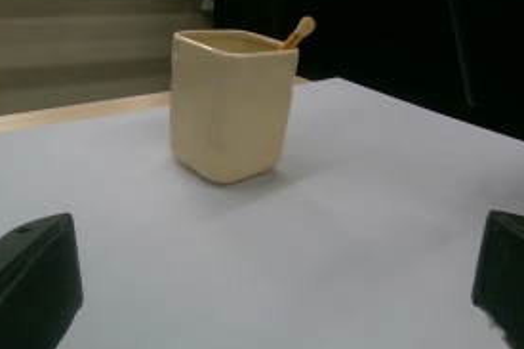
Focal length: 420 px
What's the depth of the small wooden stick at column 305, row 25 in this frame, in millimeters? About 321 mm
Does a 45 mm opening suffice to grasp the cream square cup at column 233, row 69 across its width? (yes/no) No
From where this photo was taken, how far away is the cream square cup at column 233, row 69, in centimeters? About 29.3 cm
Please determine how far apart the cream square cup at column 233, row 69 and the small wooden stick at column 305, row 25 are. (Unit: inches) About 3.0 in
